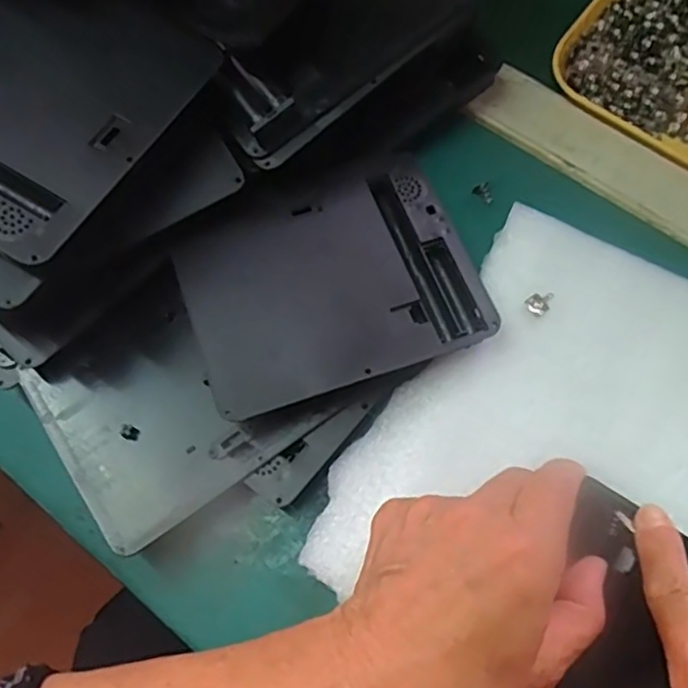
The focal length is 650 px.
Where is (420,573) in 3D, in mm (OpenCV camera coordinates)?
(28, 84, 236)

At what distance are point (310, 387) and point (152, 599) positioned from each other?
0.12 metres

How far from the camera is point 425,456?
0.30m

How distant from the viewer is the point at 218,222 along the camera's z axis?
12.17 inches

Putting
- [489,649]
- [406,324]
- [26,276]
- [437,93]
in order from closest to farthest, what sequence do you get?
[489,649]
[26,276]
[406,324]
[437,93]

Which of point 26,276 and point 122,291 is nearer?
point 26,276

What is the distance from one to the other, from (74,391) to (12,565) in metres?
0.32

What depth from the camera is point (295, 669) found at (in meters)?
0.23

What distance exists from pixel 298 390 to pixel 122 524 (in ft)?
0.32

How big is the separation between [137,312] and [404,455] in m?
0.14

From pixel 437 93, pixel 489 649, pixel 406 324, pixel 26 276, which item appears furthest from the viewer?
pixel 437 93

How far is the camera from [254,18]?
281mm

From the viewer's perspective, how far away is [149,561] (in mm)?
309

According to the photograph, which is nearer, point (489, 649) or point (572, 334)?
point (489, 649)

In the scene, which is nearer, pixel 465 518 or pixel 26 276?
pixel 465 518

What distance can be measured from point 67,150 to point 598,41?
293 mm

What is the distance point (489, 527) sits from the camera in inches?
9.17

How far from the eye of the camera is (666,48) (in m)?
0.37

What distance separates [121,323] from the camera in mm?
313

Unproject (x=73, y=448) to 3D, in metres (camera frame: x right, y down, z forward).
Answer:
(-0.123, 0.048, 0.296)

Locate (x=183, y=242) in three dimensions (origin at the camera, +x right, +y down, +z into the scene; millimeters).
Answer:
(-76, -48, 307)

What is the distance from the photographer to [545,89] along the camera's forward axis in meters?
0.36

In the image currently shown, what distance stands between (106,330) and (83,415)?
0.136 ft
